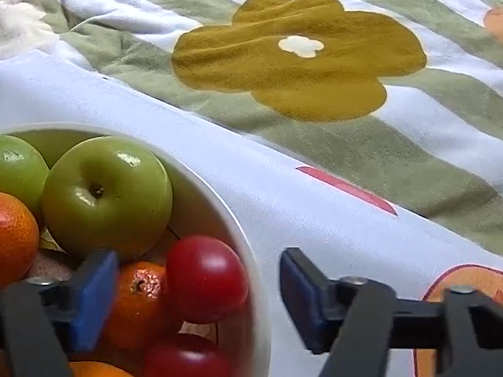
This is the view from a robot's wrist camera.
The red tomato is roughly 3 cm across.
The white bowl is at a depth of 19 cm.
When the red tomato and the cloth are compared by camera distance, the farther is the cloth.
